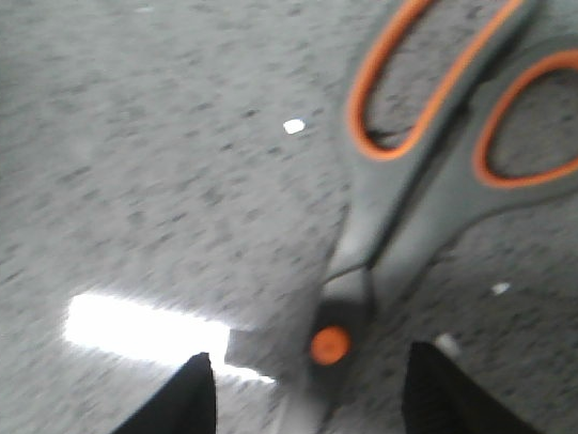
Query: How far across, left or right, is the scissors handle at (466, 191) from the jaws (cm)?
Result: 4.3 centimeters right to line up with the scissors handle at (466, 191).
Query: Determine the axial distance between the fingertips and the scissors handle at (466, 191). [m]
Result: Looks like 0.044 meters.
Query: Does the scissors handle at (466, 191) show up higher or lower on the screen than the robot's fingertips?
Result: The scissors handle at (466, 191) is higher in the camera image.
